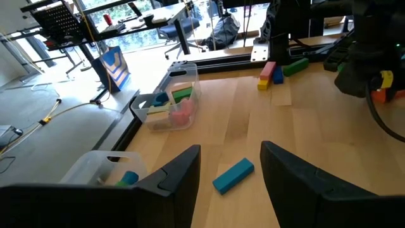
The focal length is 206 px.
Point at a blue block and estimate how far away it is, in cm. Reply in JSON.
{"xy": [233, 175], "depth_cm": 35.2}
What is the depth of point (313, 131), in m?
0.399
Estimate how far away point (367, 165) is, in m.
0.321
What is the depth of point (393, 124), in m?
0.366
